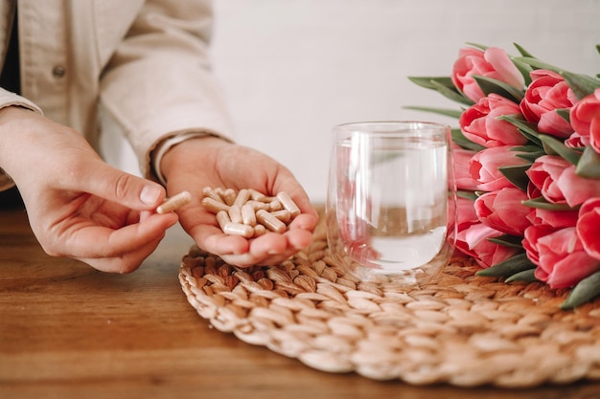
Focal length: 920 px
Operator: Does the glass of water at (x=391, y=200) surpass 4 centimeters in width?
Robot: Yes.
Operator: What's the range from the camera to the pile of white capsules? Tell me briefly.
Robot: Depth: 64.7 centimeters.
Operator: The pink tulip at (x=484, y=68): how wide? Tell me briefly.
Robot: Close to 4.5 centimeters.
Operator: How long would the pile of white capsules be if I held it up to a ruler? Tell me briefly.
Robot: 7.0 centimeters.
